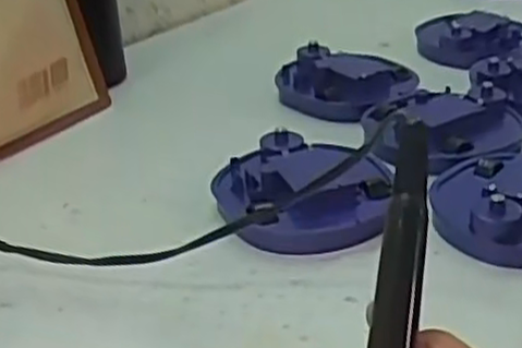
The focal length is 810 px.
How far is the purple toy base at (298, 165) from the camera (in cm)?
48.3
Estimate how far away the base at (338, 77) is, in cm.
63.5
